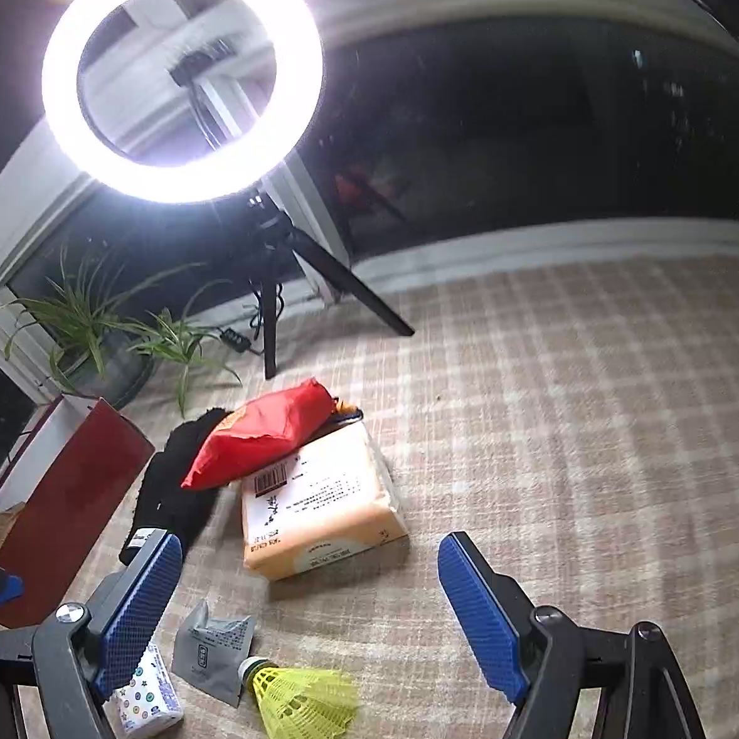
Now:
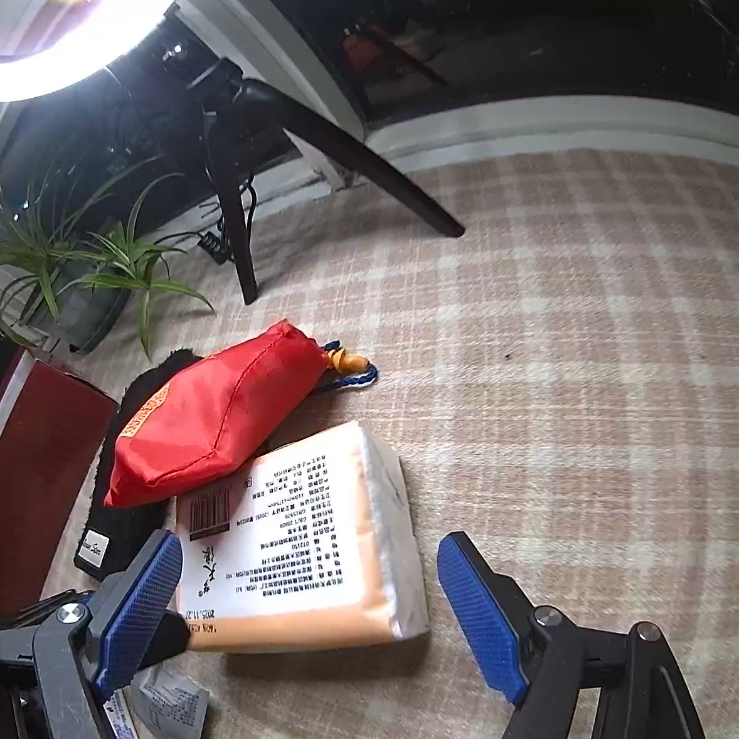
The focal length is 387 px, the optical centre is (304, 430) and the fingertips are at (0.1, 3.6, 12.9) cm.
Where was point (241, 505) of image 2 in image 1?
[294, 470]
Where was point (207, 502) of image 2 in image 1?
[268, 473]
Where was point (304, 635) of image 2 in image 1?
[340, 524]
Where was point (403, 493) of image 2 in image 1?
[385, 463]
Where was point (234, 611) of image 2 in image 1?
[293, 525]
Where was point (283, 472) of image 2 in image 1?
[321, 449]
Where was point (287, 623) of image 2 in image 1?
[329, 520]
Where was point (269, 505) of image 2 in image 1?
[313, 467]
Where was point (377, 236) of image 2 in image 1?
[359, 337]
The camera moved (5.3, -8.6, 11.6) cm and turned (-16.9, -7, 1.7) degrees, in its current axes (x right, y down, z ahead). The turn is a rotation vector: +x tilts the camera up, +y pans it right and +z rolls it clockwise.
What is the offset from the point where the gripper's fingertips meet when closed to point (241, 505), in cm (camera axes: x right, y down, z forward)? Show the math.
Match in image 1: (294, 470)
Lens distortion: small
Without the rotation = (294, 470) rotated by (16.9, 7, -1.7) degrees = (341, 354)
Parallax in y = 354 - 505 = -151 px
Pixels from centre = 354 - 430 = -76 px
Depth = (focal length * move down - pixels from centre * move ahead) / parallax = (387 * (-8.6) - (-76) * 11.6) / (-151) = (-3328.2 - (-881.6)) / (-151) = -2446.6 / (-151) = 16.2 cm
Right of the camera = (x - centre x) * depth / focal length = (241 - 304) * 16.2 / 387 = -2.6 cm
Down from the camera = (y - centre y) * depth / focal length = (505 - 430) * 16.2 / 387 = 3.1 cm
From the fingertips = (right, down, depth) - fingertips = (-2.6, 3.1, 16.2) - (0.1, 3.6, 12.9) = (-2.7, -0.5, 3.3) cm
Would the fingertips close on that exact spot? no
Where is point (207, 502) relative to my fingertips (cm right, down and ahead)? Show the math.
Match in image 1: (268, 473)
Lens distortion: small
Without the rotation = (268, 473) rotated by (16.9, 7, -1.7) degrees = (315, 358)
Parallax in y = 358 - 502 = -144 px
Pixels from centre = 358 - 430 = -72 px
Depth = (focal length * move down - pixels from centre * move ahead) / parallax = (387 * (-8.6) - (-72) * 11.6) / (-144) = (-3328.2 - (-835.2)) / (-144) = -2493 / (-144) = 17.3 cm
Right of the camera ≈ -4.5 cm
Down from the camera ≈ 3.3 cm
From the fingertips = (right, down, depth) - fingertips = (-4.5, 3.3, 17.3) - (0.1, 3.6, 12.9) = (-4.6, -0.3, 4.4) cm
Would the fingertips close on that exact spot? no
